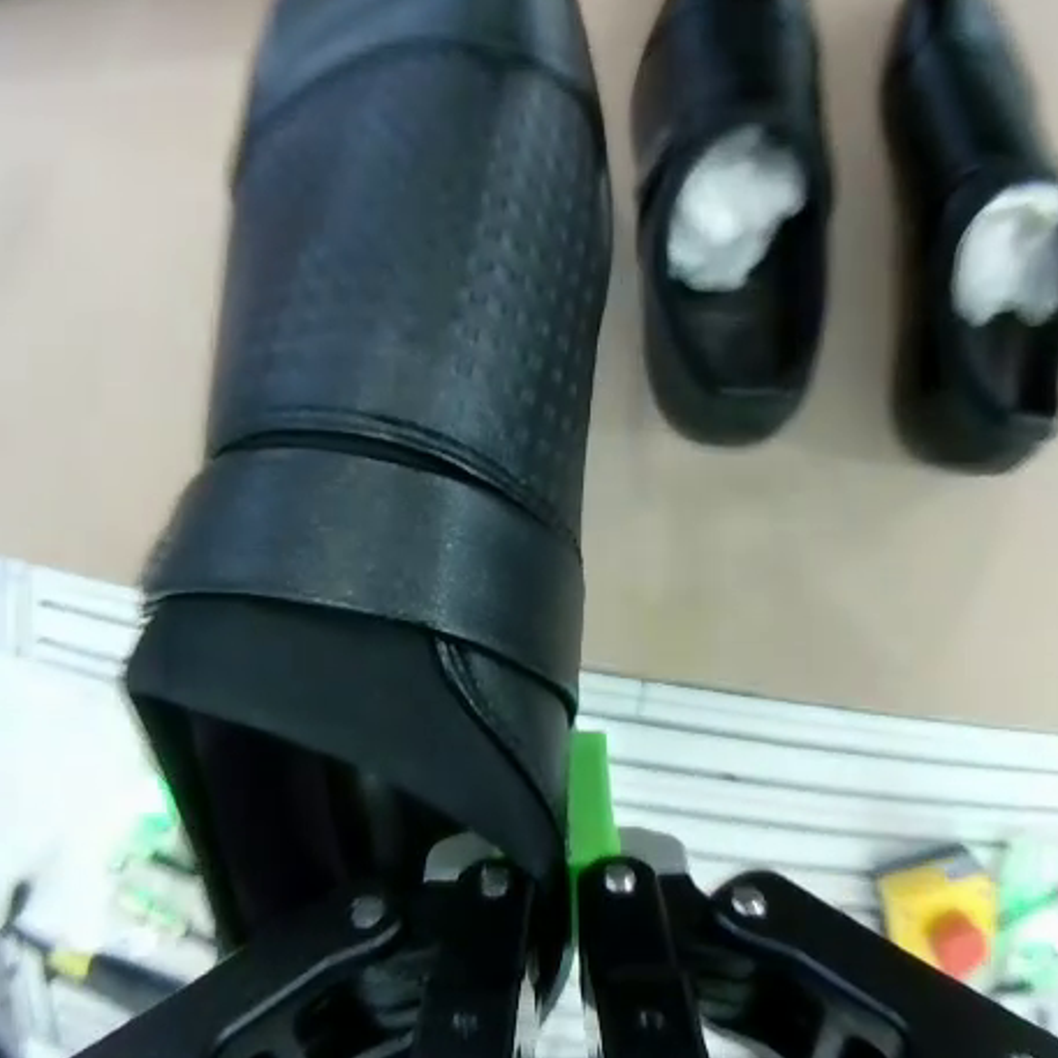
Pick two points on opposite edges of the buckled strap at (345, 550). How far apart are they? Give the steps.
True span ≈ 6.1 cm
Endpoints: (178, 507), (581, 612)
Span in pixels = √((581 − 178)² + (612 − 507)²) = 416 px
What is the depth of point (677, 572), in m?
0.404
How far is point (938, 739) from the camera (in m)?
0.527
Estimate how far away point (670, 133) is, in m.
0.320
